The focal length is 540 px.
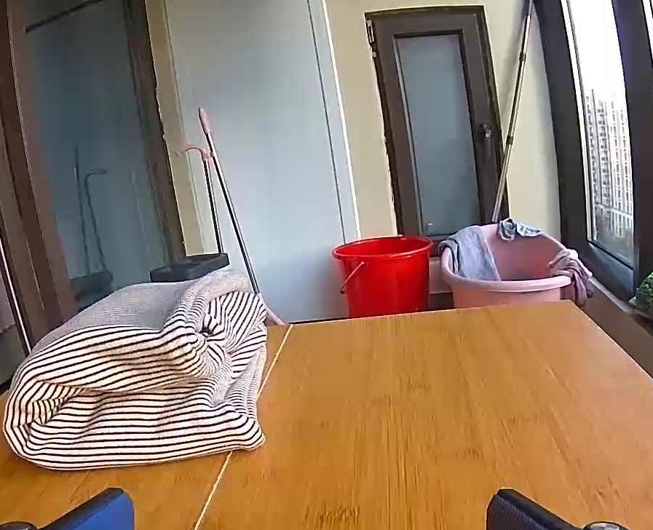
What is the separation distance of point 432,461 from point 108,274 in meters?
1.786

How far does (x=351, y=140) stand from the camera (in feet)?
6.594

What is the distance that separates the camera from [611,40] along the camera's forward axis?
4.648 ft

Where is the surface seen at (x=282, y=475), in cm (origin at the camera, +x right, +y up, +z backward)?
(-2.3, -10.8, -26.4)

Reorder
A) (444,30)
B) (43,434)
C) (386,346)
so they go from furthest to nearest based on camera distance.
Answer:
(444,30) > (386,346) > (43,434)

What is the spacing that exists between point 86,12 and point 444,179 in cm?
156.9

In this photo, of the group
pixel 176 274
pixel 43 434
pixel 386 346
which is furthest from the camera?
pixel 176 274

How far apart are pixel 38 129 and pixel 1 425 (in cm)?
112.1

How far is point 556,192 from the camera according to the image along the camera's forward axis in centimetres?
193.0

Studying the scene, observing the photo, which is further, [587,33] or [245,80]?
[245,80]

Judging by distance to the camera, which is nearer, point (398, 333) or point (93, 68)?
point (398, 333)

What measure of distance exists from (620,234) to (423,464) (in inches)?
63.46

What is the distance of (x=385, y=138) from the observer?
1999mm

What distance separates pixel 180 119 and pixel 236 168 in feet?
0.996

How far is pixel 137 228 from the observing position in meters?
1.999

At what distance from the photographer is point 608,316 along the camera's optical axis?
140.1 cm

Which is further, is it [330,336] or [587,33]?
[587,33]

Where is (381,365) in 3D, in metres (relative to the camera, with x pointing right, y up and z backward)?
(0.041, -0.073, -0.395)

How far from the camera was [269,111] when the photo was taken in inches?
78.25

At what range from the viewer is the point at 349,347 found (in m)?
0.435

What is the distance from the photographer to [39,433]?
276 mm

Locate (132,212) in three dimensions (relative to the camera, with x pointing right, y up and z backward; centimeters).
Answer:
(-73.4, 22.1, -198.6)

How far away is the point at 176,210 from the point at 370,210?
752 millimetres
